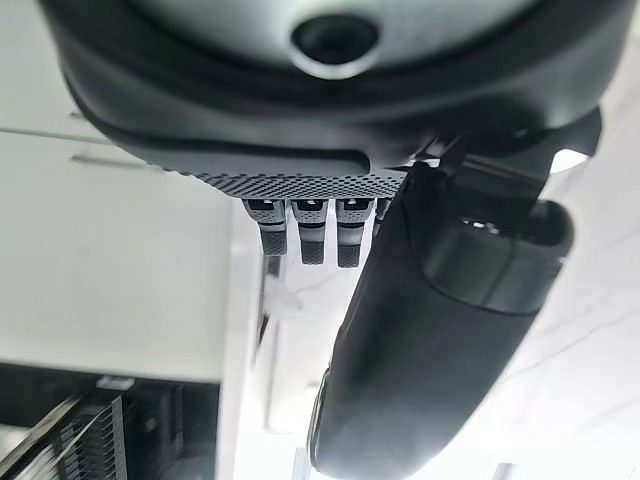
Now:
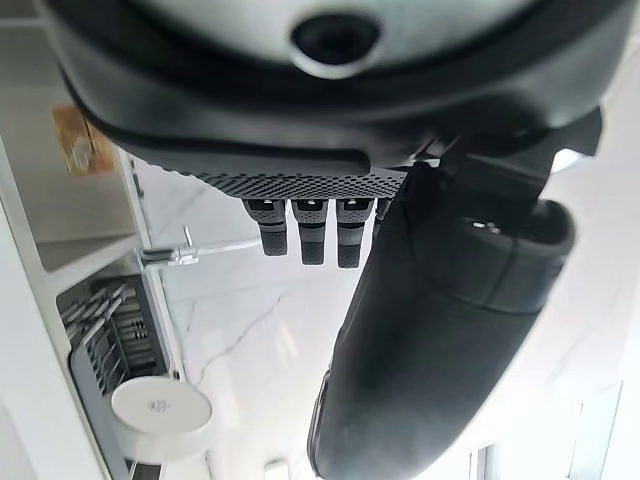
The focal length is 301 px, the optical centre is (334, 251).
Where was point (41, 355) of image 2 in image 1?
hidden
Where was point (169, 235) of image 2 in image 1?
hidden
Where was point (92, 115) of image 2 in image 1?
on the gripper
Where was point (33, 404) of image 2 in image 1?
[258, 242]
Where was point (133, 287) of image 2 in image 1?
hidden
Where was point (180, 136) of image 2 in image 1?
on the gripper
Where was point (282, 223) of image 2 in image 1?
on the gripper
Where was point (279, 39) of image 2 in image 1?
on the gripper
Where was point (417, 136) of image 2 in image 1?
on the gripper
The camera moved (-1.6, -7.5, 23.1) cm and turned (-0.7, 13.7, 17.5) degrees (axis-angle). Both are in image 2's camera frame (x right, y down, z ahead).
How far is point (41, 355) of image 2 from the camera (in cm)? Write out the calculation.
Match in image 1: hidden, so can't triangulate
Estimated depth: about 21.5 cm
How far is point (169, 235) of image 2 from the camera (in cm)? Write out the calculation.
Match in image 1: hidden, so can't triangulate
Estimated depth: about 68.8 cm
